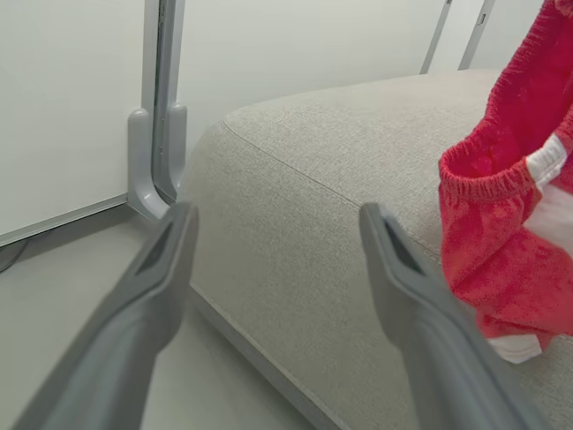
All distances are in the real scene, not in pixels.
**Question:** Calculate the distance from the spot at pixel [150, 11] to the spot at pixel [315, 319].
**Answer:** The straight-line distance between the spot at pixel [150, 11] and the spot at pixel [315, 319] is 52.8 centimetres.

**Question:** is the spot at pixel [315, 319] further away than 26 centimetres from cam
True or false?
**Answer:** true

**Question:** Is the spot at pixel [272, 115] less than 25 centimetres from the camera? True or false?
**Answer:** false

